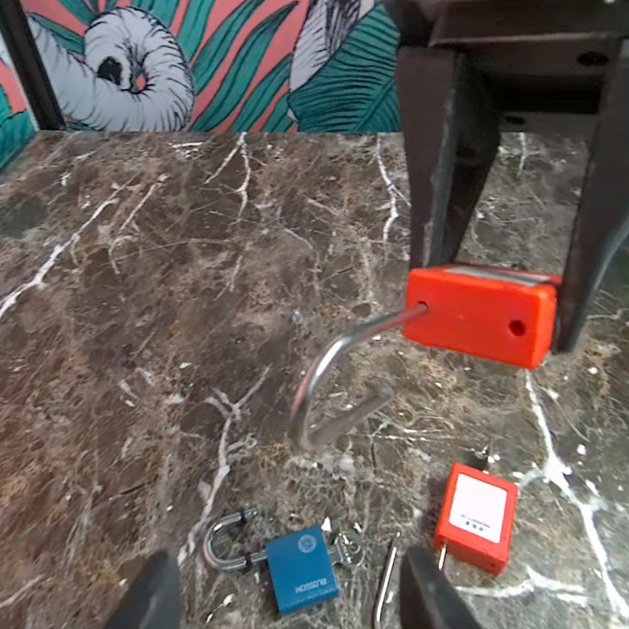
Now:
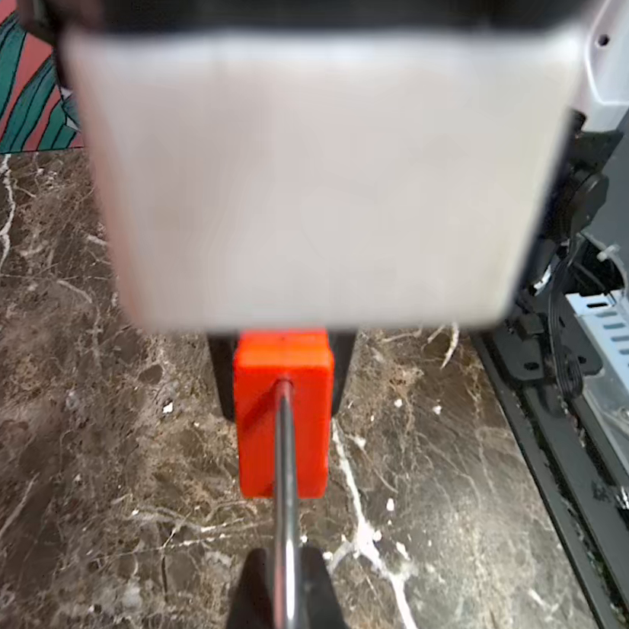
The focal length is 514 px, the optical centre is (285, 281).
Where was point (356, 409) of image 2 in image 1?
[550, 367]
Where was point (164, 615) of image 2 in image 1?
[373, 483]
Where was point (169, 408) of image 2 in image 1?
[377, 337]
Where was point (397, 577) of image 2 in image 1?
[586, 506]
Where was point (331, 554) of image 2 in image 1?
[522, 475]
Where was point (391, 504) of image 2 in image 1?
[582, 449]
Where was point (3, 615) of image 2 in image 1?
[248, 453]
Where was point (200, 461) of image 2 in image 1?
[404, 381]
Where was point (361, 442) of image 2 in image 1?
[553, 395]
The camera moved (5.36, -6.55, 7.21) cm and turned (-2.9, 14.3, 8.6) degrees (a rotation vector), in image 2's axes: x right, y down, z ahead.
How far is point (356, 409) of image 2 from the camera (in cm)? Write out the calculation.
Same point in image 1: (550, 367)
Lens distortion: small, but non-square pixels can throw off triangulation
Depth by eye ≈ 35.5 cm
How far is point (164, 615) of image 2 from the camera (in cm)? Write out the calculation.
Same point in image 1: (373, 483)
Lens distortion: small, but non-square pixels can throw off triangulation
Depth by eye ≈ 27.4 cm
